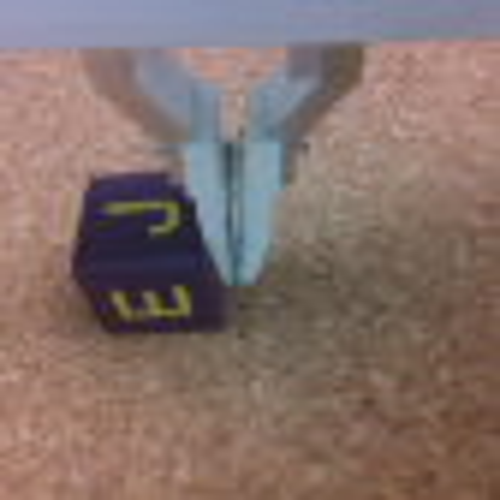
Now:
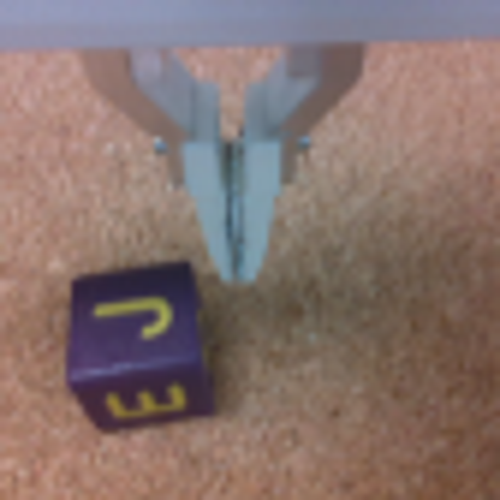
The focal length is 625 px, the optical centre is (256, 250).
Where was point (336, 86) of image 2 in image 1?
moved
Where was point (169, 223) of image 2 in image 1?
out of view
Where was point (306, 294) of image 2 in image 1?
out of view
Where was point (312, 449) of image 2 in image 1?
out of view
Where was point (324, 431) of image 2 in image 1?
out of view
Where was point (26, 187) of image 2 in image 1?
out of view
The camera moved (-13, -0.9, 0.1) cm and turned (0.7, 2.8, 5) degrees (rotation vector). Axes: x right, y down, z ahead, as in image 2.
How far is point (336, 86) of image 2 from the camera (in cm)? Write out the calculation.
Same point in image 1: it moved, so can't triangulate
Depth ≈ 18.0 cm
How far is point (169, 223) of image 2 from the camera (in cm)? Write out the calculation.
Same point in image 1: out of view, so can't triangulate
Depth ≈ 23.6 cm
